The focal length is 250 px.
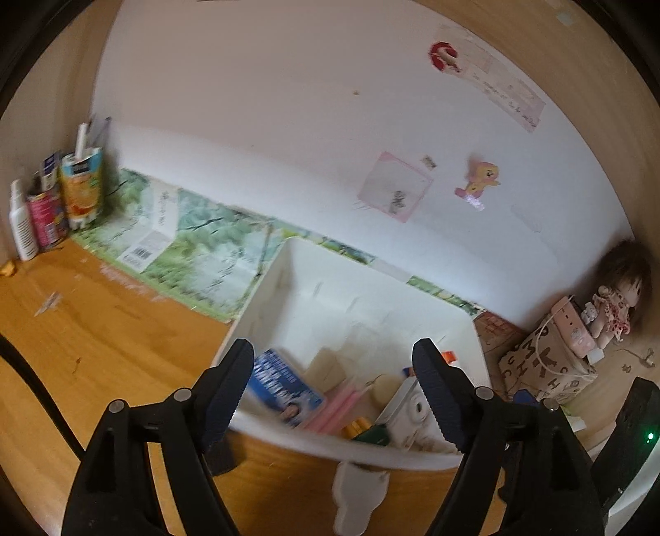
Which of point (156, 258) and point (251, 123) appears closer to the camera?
point (251, 123)

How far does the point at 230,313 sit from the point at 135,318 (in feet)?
0.423

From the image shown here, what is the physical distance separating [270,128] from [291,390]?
0.291 metres

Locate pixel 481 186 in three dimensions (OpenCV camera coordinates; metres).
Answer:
(0.188, -0.112, 0.263)

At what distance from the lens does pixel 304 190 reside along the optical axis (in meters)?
0.303

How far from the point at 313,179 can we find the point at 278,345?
0.209 meters

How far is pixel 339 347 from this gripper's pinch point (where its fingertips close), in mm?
218

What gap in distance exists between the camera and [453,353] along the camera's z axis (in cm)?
33.0

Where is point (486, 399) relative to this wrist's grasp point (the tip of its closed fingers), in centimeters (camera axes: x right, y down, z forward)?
(5.2, 0.7, -6.5)

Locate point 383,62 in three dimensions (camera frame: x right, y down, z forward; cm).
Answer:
(5.8, -23.4, 20.0)

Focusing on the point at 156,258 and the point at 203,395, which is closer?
the point at 203,395

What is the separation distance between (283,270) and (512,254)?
0.350m

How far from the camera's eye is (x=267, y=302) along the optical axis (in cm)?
33.7

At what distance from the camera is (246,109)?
0.246 meters

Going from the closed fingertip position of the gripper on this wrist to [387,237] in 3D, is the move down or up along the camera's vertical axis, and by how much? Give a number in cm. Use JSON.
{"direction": "up", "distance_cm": 8.6}

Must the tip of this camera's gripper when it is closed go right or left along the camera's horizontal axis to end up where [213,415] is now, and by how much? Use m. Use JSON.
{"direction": "left", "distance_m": 0.038}

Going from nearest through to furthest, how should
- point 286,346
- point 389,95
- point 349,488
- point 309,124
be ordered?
1. point 349,488
2. point 389,95
3. point 309,124
4. point 286,346

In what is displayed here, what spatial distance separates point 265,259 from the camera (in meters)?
0.369

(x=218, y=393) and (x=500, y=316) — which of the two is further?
(x=500, y=316)

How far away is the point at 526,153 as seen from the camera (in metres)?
0.228

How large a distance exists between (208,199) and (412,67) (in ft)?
1.032

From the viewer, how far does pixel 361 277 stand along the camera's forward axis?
0.359m

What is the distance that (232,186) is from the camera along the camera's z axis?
1.004ft

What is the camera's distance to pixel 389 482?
8.28 inches

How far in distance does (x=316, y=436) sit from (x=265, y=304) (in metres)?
0.206

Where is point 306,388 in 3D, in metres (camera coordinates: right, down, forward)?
(-0.024, 0.114, 0.239)

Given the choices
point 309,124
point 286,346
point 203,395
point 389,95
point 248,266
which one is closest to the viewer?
point 203,395
